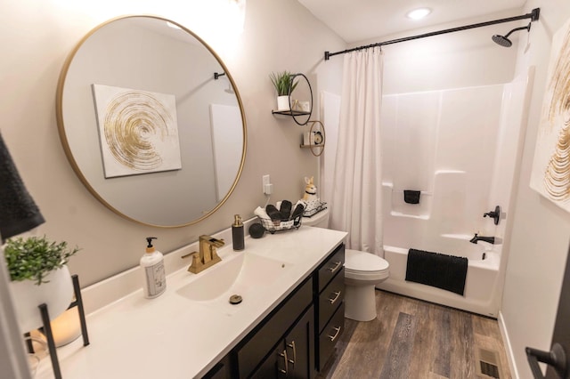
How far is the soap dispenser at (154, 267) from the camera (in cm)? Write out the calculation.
Edges: (148, 237), (156, 296)
Real size ~ 23.2 cm
Size in the image = sqrt((156 - 148)**2 + (296 - 237)**2) = 60 px
Focal length ~ 280 px
Depth = focal length * real size / size in the image = 280 * 23.2 / 60 = 108.3 cm
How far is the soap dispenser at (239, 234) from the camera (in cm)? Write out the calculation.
Edges: (237, 214), (239, 251)
Real size ~ 19.9 cm
Size in the image = sqrt((239 - 237)**2 + (251 - 214)**2) = 37 px
Depth = focal length * real size / size in the image = 280 * 19.9 / 37 = 150.6 cm
